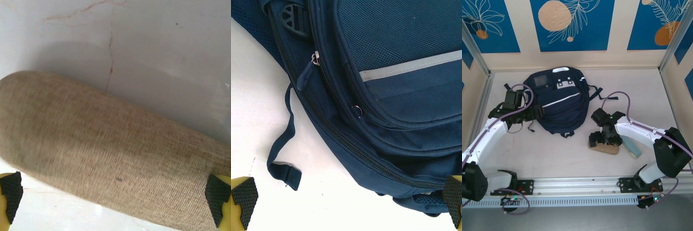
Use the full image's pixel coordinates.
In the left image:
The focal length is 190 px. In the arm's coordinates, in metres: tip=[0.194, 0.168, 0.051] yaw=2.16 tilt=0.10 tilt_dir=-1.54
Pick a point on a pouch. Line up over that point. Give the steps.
Pouch: at (102, 154)
Spot straight below the gripper: (115, 175)
Offset right in the picture ≈ -0.006 m
Offset up in the picture ≈ 0.011 m
Picture right, in the arm's axes = (cos(yaw), sin(yaw)) = (cos(2.16), sin(2.16)) = (-0.556, 0.831)
Picture up, in the arm's axes = (-sin(yaw), cos(yaw)) = (-0.831, -0.556)
Move = offset right × picture right + offset up × picture up = -0.006 × (-0.556, 0.831) + 0.011 × (-0.831, -0.556) = (-0.006, -0.011) m
Target = tip + move = (0.194, 0.168) + (-0.006, -0.011) = (0.188, 0.157) m
Distance to move = √((-0.006)² + (-0.011)²) = 0.013 m
Lined up before the move (within 0.02 m)? 0.013 < 0.02, so yes
